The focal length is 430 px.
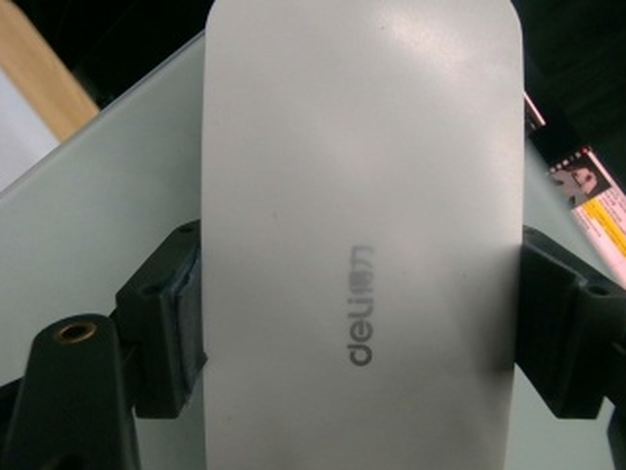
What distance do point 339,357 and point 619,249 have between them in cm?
195.3

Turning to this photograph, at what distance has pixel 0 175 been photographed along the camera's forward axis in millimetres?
310

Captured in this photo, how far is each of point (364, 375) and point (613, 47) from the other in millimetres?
2079

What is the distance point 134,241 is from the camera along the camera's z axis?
12.8 centimetres

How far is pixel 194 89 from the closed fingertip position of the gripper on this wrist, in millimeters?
65

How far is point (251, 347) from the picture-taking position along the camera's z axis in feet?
0.279

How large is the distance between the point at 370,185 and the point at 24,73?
0.429 meters

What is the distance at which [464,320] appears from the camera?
84mm

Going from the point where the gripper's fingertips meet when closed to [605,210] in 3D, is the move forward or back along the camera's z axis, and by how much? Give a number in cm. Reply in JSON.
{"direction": "forward", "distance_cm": 151.1}

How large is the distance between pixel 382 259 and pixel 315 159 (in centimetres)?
2.3

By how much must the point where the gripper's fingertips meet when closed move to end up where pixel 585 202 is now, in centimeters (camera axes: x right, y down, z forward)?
(106.7, -13.4, 154.2)

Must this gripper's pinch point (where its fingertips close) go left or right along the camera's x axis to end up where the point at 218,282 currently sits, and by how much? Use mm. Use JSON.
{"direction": "left", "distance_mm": 29}

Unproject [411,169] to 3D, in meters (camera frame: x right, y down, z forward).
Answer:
(0.019, -0.013, 0.082)

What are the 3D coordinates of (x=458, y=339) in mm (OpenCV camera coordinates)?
(29, 21, 84)

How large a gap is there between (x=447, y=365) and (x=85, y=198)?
0.109 meters

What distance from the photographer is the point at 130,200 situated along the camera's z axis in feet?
0.413

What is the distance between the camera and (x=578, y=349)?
0.232 ft

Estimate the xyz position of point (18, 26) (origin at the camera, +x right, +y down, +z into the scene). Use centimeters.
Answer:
(-28.5, -20.2, 41.1)

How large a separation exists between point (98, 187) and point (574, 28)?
204.1 cm

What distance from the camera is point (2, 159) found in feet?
1.042

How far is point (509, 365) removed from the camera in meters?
0.085

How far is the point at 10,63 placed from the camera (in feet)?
1.230
